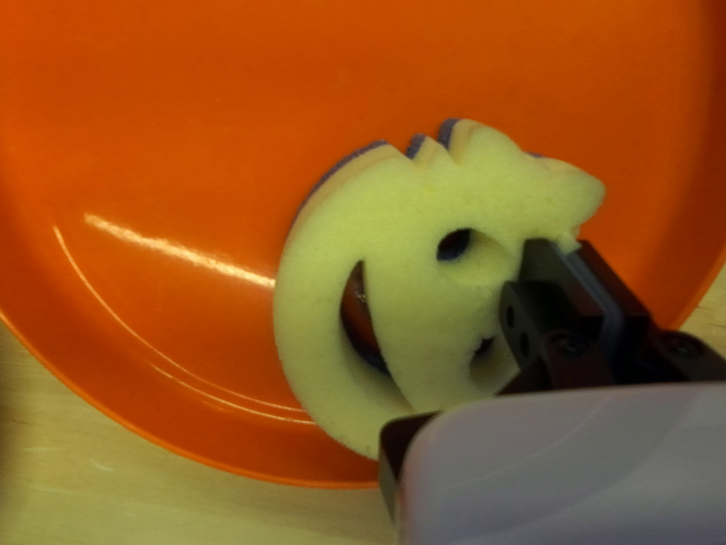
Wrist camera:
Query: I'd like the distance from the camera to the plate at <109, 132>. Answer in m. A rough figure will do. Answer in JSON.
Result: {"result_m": 0.17}
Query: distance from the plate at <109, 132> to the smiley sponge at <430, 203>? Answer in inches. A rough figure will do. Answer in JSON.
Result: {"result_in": 4}
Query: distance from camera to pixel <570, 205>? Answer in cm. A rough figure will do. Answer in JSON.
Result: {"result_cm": 15}
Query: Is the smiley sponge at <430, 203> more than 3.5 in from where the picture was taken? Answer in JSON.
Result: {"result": true}
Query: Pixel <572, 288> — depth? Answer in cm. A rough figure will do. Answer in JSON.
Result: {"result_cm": 13}
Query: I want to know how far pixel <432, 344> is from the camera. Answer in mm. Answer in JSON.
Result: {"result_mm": 165}
